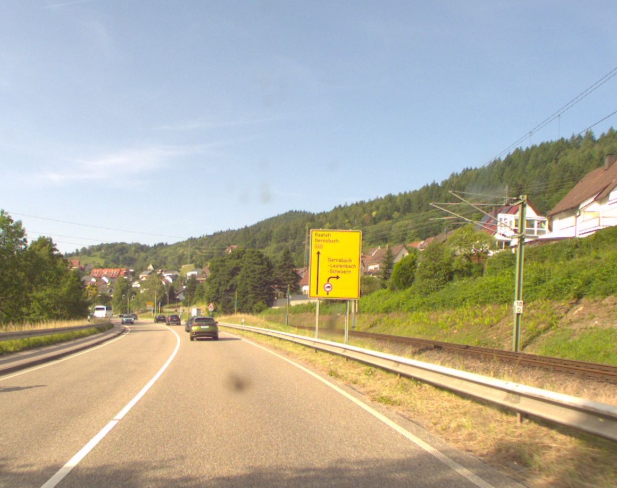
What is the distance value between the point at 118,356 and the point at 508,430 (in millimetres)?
16312

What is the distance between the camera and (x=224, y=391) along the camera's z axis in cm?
1008

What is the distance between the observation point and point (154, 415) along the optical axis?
7530 millimetres

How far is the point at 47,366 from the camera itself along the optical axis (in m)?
14.9

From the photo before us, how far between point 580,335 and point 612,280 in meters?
5.79

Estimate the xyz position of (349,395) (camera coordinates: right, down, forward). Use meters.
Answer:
(0.72, 2.81, 9.62)

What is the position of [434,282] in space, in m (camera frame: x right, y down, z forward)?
(12.45, 4.17, 55.56)

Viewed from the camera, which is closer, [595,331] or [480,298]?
[595,331]

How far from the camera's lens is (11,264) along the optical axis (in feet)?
136

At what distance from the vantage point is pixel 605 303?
2747 centimetres

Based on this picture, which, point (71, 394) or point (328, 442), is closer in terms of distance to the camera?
point (328, 442)

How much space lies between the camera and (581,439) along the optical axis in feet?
17.5

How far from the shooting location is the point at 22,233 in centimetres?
4580

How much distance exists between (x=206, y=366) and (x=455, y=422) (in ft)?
32.1

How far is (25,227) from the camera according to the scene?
46.0 m

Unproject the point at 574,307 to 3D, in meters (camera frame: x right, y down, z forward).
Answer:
(13.60, 3.49, 29.29)

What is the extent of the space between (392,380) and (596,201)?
174 ft

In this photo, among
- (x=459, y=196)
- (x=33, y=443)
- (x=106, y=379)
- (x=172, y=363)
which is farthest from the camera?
(x=459, y=196)

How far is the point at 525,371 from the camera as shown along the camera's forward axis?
14.0 metres

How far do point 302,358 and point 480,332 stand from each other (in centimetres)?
2122

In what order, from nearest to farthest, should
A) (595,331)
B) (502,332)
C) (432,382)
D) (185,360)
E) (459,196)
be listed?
(432,382) → (185,360) → (595,331) → (459,196) → (502,332)

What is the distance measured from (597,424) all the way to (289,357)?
14.1 m

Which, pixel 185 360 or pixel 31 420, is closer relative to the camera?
pixel 31 420
